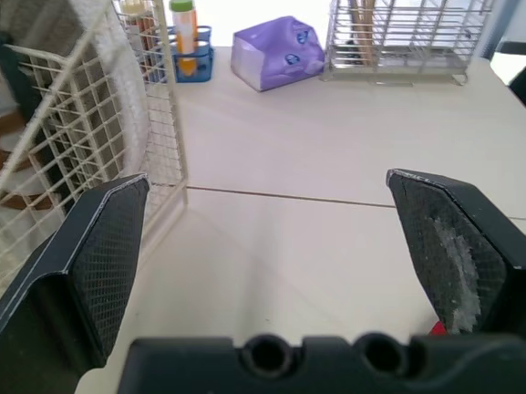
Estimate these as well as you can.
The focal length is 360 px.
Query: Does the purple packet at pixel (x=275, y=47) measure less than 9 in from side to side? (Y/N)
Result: Y
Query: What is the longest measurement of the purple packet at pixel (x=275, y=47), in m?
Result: Around 0.14 m long.
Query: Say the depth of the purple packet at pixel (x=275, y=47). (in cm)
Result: Somewhere near 51 cm.
